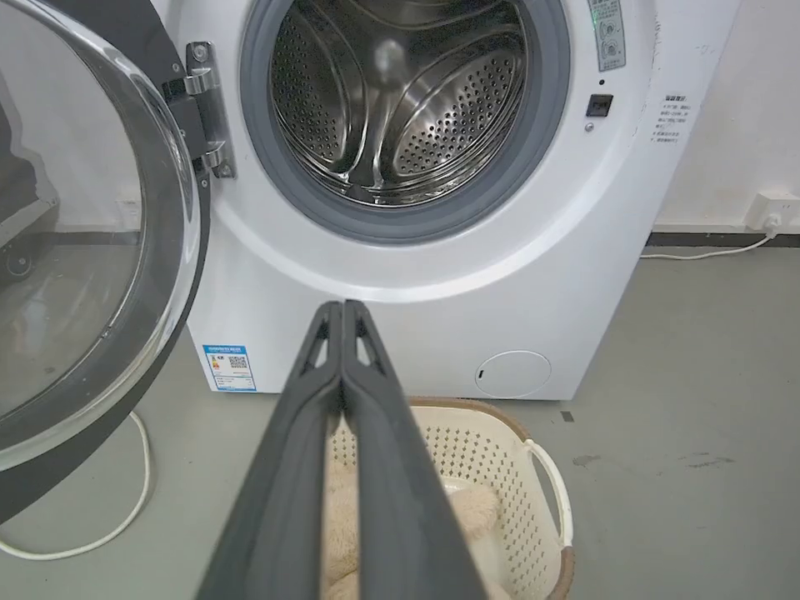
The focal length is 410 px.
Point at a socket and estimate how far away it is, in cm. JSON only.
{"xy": [773, 202], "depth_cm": 93.6}
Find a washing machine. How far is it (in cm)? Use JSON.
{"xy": [421, 201], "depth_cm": 52.6}
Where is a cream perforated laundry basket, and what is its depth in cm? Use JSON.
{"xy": [484, 448], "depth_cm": 52.8}
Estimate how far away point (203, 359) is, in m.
0.642
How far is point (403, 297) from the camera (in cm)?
55.0
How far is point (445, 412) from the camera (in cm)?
52.0
